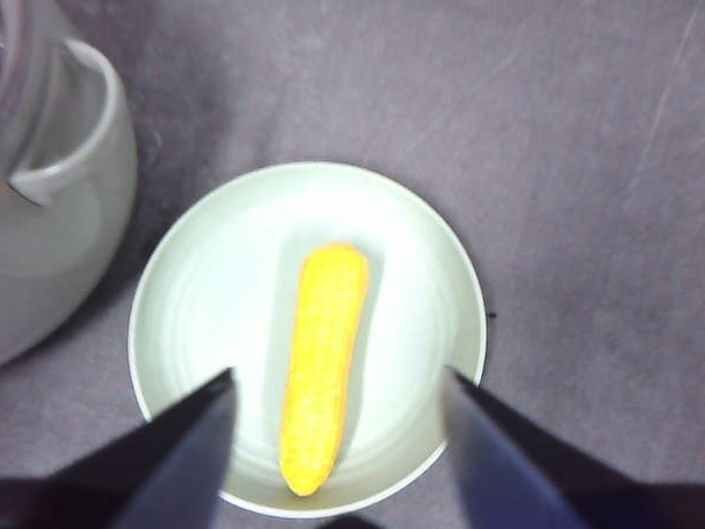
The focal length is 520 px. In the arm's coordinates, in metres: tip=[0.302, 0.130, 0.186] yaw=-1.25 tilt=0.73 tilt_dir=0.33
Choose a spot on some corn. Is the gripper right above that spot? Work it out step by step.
Corn: at (333, 286)
Where the gripper would land: (340, 427)
Gap right in the picture ≈ -0.005 m
Gap up in the picture ≈ 0.073 m
Picture right, in the arm's axes = (cos(yaw), sin(yaw)) = (cos(-1.25), sin(-1.25)) = (0.315, -0.949)
Picture up, in the arm's axes = (-sin(yaw), cos(yaw)) = (0.949, 0.315)
Move = gap right * picture right + gap up * picture up = -0.005 * (0.315, -0.949) + 0.073 * (0.949, 0.315) = (0.068, 0.028) m
Goal = tip + move = (0.302, 0.130) + (0.068, 0.028) = (0.370, 0.158) m
Distance to move = sqrt(0.068^2 + 0.028^2) = 0.074 m
Lined up (within 0.02 m)? 0.074 >= 0.02, so no
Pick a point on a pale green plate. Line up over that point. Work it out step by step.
Pale green plate: at (213, 308)
Where the gripper would land: (340, 427)
Gap right in the picture ≈ -0.079 m
Gap up in the picture ≈ 0.073 m
Picture right, in the arm's axes = (cos(yaw), sin(yaw)) = (cos(-1.25), sin(-1.25)) = (0.315, -0.949)
Picture up, in the arm's axes = (-sin(yaw), cos(yaw)) = (0.949, 0.315)
Move = gap right * picture right + gap up * picture up = -0.079 * (0.315, -0.949) + 0.073 * (0.949, 0.315) = (0.044, 0.098) m
Goal = tip + move = (0.302, 0.130) + (0.044, 0.098) = (0.346, 0.228) m
Distance to move = sqrt(0.044^2 + 0.098^2) = 0.107 m
Lined up already (within 0.02 m)? 0.107 >= 0.02, so no
